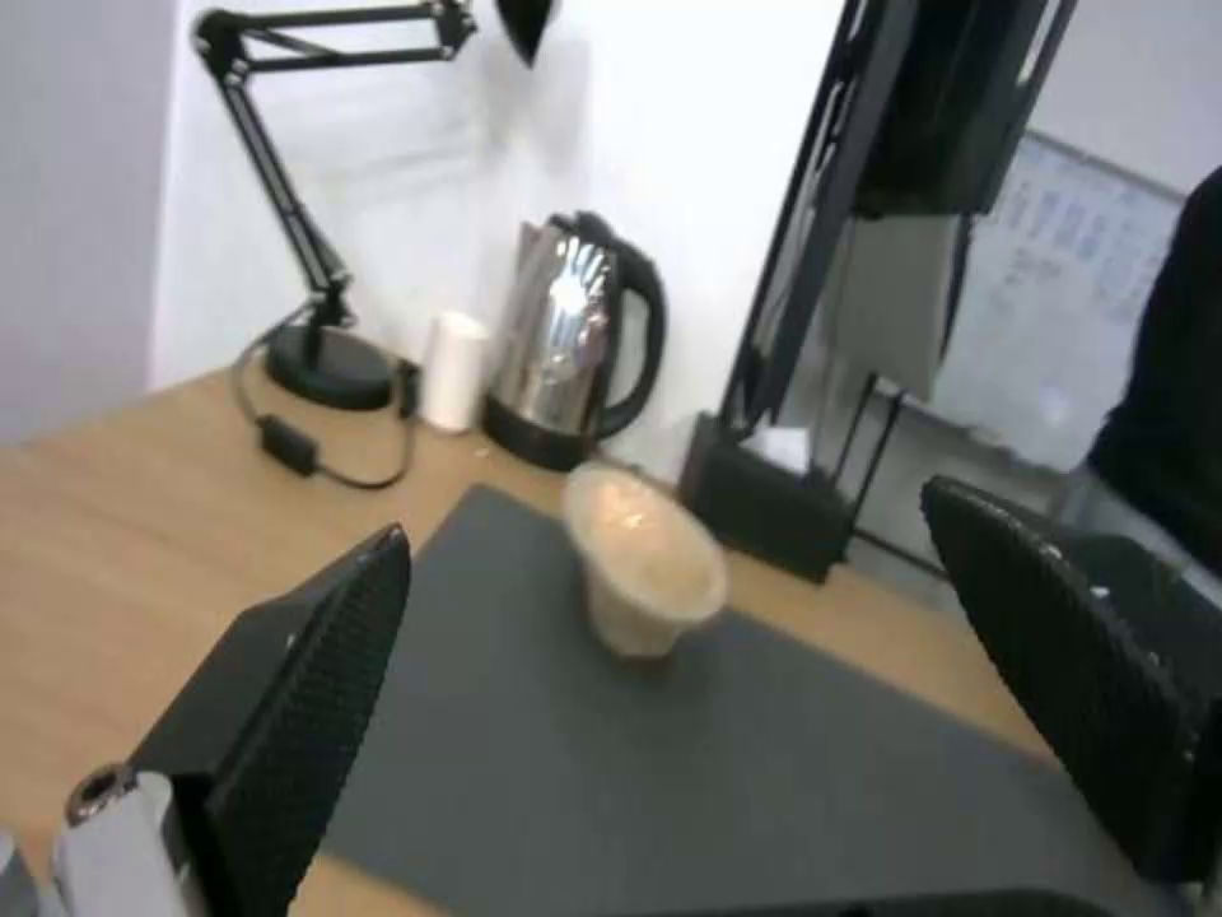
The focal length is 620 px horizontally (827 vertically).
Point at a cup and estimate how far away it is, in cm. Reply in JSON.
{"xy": [456, 348], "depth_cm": 69.7}
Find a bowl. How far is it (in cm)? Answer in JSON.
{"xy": [656, 564], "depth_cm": 58.3}
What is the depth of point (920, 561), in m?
2.987
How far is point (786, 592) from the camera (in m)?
0.744
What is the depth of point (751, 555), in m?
0.790
